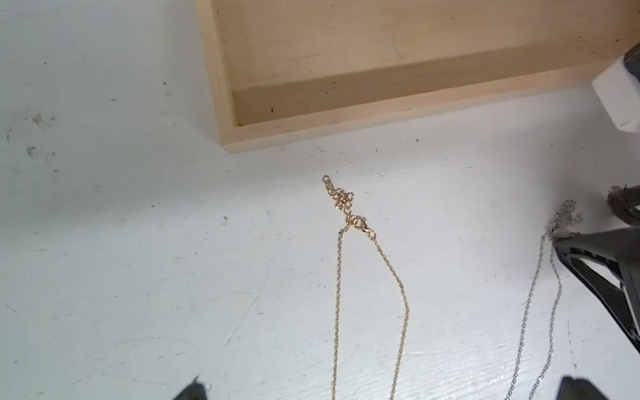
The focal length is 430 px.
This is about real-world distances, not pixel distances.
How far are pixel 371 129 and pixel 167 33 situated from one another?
4.59 inches

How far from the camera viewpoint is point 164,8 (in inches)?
9.25

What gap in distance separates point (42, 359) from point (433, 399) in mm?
193

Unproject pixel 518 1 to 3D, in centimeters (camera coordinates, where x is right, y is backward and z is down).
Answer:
(12.6, -24.9, -11.8)

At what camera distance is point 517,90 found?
216 mm

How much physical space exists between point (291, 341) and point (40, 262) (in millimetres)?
122

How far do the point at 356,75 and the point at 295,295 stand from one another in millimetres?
117

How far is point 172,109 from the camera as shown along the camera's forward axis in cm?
23.4

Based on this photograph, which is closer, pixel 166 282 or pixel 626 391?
pixel 166 282

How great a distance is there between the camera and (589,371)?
252mm

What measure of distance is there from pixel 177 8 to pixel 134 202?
0.096m

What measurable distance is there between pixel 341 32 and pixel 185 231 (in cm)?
12.9

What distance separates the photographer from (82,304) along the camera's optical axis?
0.756 ft

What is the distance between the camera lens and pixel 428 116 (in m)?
0.240

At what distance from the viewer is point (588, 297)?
0.252 m

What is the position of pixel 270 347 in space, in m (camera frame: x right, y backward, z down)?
(-0.023, -0.237, 0.070)

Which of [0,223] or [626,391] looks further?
[626,391]

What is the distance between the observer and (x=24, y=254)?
0.750ft

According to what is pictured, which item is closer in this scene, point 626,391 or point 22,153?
point 22,153

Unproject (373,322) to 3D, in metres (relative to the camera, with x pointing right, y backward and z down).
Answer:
(0.031, -0.241, 0.062)

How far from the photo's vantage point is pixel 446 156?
0.246 meters
